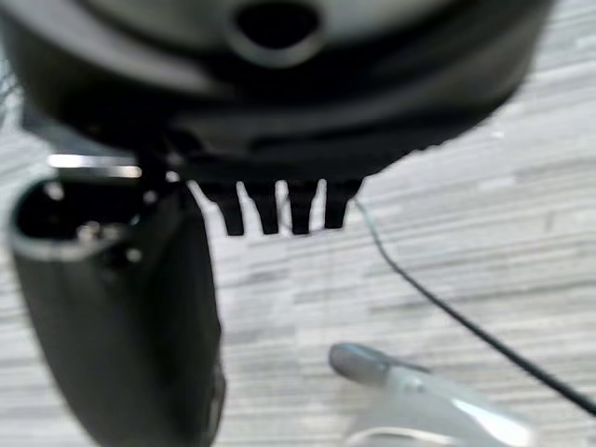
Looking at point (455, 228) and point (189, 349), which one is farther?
point (455, 228)

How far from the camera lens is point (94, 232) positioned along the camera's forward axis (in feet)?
0.22

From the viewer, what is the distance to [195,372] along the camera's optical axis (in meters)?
0.09

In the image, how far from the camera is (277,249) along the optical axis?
688 millimetres

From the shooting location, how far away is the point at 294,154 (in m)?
0.07

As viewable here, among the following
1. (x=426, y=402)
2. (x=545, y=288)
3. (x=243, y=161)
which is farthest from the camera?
(x=545, y=288)

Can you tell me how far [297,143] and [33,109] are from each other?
0.05m

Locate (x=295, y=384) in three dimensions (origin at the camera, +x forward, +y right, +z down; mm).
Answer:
(601, -4, 324)

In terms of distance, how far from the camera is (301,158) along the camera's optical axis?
0.227ft

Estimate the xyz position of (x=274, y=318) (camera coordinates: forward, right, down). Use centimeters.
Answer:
(64.7, -5.4, 19.9)

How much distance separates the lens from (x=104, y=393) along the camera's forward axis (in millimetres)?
73

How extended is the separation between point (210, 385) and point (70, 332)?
2.03 inches

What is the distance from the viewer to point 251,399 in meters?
0.62

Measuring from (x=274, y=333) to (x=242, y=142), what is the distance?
631 mm

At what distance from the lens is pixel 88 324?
0.06m

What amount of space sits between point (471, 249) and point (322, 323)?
13.66 inches

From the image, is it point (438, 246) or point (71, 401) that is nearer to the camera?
point (71, 401)

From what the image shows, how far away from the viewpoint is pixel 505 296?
54.9cm

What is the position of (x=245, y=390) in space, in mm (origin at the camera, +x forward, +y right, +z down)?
(627, -117, 353)

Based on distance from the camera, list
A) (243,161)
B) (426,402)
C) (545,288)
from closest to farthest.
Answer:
(243,161) < (426,402) < (545,288)

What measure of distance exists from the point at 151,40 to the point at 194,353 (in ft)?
0.27

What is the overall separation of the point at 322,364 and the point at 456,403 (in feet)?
1.16
